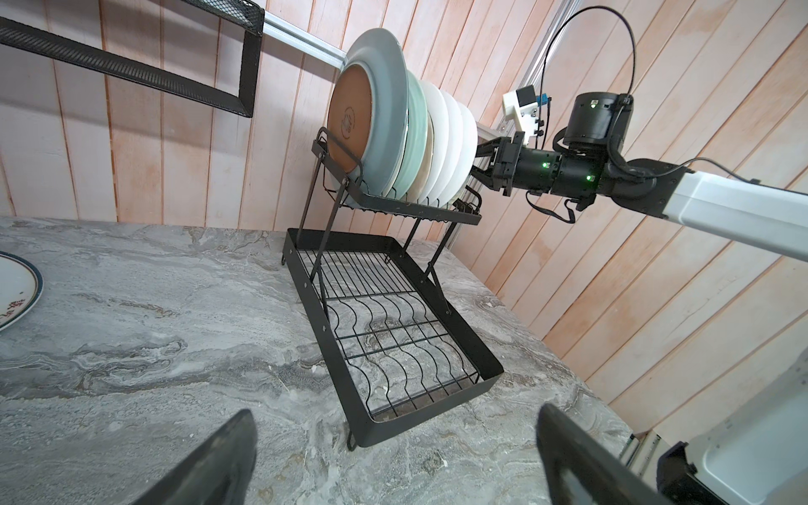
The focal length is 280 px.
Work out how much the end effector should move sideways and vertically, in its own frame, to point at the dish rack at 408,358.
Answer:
Right: 2.8 centimetres, down: 29.7 centimetres.
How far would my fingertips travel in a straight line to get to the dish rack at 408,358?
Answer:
Roughly 44.4 centimetres.
